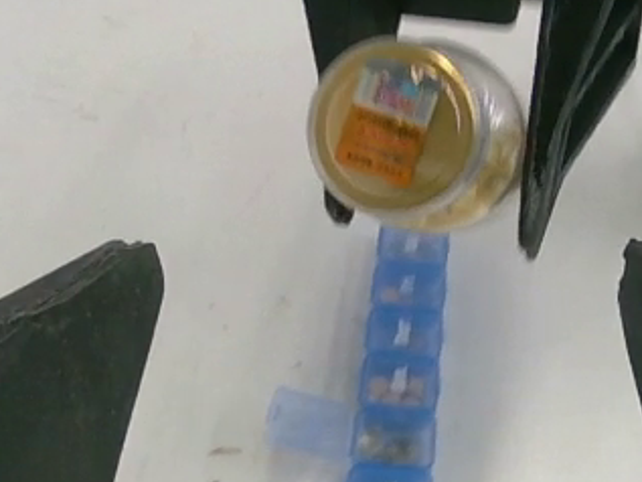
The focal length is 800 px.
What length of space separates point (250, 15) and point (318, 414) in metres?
0.335

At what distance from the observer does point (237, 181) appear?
1.674 feet

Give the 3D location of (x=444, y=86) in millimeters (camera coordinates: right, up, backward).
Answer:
(27, 34, -170)

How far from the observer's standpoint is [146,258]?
0.150 metres

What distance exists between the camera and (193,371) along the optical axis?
434mm

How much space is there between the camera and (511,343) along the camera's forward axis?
1.410ft

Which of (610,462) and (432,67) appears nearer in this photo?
(432,67)

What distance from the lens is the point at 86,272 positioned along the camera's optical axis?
0.413ft

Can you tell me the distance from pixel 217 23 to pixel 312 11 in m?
0.413

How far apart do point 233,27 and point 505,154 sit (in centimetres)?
45.3

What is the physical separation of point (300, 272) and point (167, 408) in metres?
0.104

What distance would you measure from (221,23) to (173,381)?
0.981ft

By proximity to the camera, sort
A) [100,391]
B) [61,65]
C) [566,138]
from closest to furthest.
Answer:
[100,391], [566,138], [61,65]

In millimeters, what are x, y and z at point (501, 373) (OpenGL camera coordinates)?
(95, -69, -420)

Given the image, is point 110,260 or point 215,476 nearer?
point 110,260

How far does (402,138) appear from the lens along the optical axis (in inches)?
6.74

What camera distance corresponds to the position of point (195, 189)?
509mm

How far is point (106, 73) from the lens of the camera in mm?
579

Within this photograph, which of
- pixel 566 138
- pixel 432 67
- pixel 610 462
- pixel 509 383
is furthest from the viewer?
pixel 509 383

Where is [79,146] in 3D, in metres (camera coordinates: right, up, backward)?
(-0.160, 0.063, -0.537)

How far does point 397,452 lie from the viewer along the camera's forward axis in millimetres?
378

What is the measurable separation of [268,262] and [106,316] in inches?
13.48
